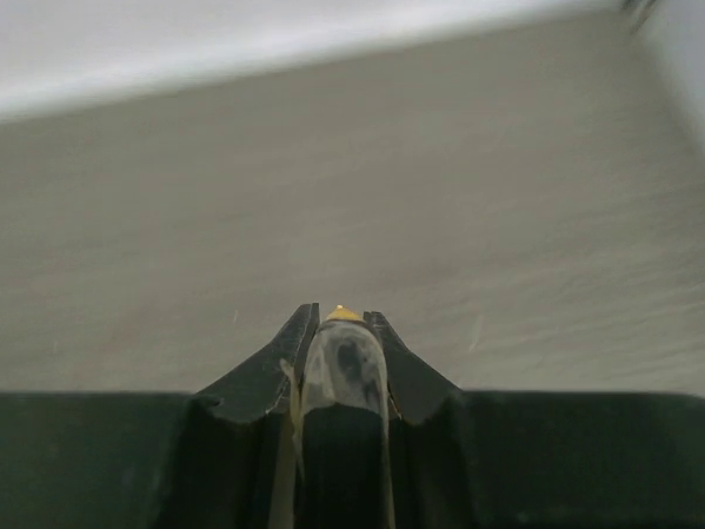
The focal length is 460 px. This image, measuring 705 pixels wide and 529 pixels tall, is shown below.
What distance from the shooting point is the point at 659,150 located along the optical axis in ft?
1.32

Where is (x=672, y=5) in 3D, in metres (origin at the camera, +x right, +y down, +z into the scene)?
(0.318, -0.257, 0.457)

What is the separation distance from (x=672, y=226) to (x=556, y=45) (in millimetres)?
216

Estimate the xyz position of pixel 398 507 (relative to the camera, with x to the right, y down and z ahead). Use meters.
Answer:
(0.006, 0.033, 0.061)

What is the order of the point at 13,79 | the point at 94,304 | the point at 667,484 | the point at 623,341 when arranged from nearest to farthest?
the point at 667,484 → the point at 623,341 → the point at 94,304 → the point at 13,79

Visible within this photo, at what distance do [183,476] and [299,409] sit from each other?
1.90 inches

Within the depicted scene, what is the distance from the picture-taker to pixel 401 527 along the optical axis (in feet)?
0.20

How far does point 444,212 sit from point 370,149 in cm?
9.5

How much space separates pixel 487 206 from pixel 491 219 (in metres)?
0.01

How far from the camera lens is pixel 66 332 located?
0.39 metres

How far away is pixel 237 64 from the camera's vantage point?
0.49 metres

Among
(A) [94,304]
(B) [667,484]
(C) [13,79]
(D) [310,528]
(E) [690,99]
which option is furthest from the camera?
(C) [13,79]

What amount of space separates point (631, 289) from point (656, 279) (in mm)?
21

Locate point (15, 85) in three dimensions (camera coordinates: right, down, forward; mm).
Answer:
(-358, -190, 483)

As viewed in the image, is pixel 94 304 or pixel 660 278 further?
pixel 94 304

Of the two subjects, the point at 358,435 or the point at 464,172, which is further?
the point at 464,172

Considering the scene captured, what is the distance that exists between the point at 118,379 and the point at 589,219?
0.41 meters

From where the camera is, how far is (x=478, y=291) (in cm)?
36.7

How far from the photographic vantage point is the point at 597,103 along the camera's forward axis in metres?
0.43

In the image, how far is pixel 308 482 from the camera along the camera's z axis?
7.2cm

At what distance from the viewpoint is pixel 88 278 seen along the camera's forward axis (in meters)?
0.40

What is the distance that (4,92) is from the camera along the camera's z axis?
48.7 centimetres
